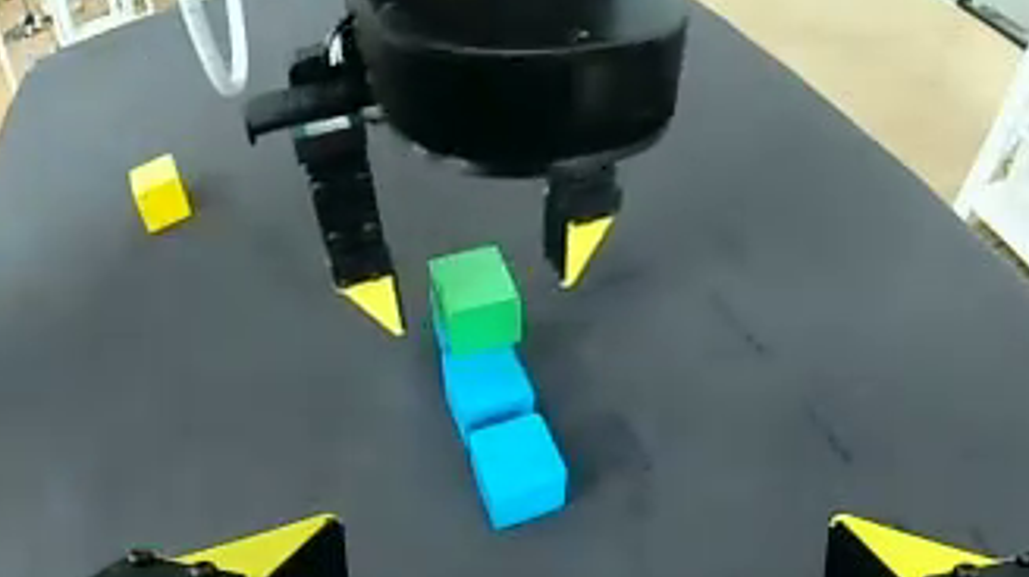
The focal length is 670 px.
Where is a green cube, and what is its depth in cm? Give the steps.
Position in the image: (475, 299)
Opposite edges: (466, 253), (485, 348)
Size in the image = √((485 − 466)² + (348 − 253)²) = 97 px
Actual size ≈ 3.9 cm
Distance = focal length × actual size ÷ size in the image = 670 × 3.9 ÷ 97 = 26.9 cm
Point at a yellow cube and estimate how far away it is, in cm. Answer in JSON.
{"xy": [155, 183], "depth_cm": 32.2}
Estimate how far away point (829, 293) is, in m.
0.356
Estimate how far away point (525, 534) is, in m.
0.248
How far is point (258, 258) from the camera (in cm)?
33.0
